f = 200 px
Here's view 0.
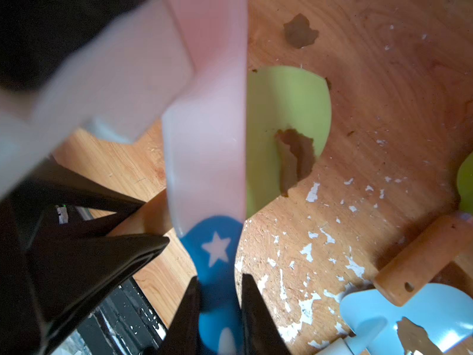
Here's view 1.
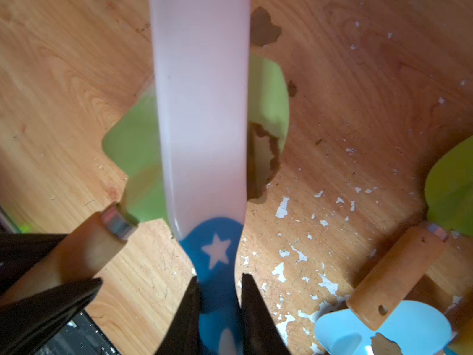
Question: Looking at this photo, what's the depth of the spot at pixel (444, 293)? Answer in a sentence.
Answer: The camera sees the spot at pixel (444, 293) at a depth of 18.1 cm.

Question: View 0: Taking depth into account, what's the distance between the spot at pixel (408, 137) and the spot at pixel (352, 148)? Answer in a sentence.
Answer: A straight line from the spot at pixel (408, 137) to the spot at pixel (352, 148) would be 4.5 cm long.

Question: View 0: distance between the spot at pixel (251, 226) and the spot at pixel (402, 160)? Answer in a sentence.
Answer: The spot at pixel (251, 226) and the spot at pixel (402, 160) sit about 15.0 cm from each other.

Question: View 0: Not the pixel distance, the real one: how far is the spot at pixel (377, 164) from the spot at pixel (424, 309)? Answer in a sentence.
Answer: The estimated distance from the spot at pixel (424, 309) to the spot at pixel (377, 164) is 11.8 cm.

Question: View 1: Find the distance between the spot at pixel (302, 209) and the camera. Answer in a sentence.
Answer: Along the camera's viewing axis, the spot at pixel (302, 209) is 18.7 cm out.

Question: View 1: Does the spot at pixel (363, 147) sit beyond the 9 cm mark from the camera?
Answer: yep

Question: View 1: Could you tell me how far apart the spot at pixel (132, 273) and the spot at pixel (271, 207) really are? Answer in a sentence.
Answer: The 3D distance between the spot at pixel (132, 273) and the spot at pixel (271, 207) comes to 16.3 cm.

